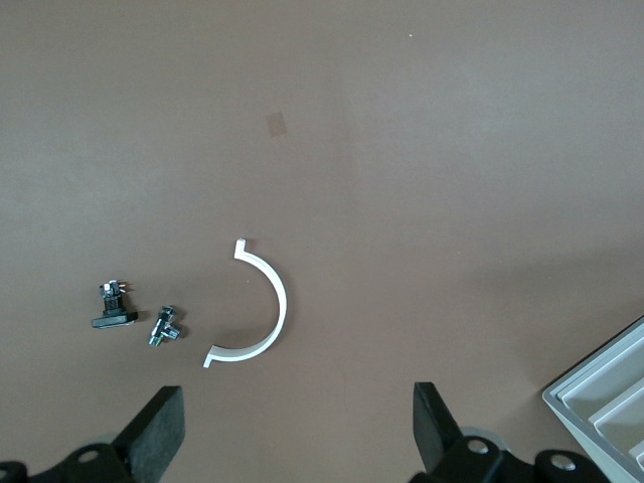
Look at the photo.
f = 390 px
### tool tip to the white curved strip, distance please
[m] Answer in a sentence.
The white curved strip sits 0.434 metres from the gripper's fingertips.

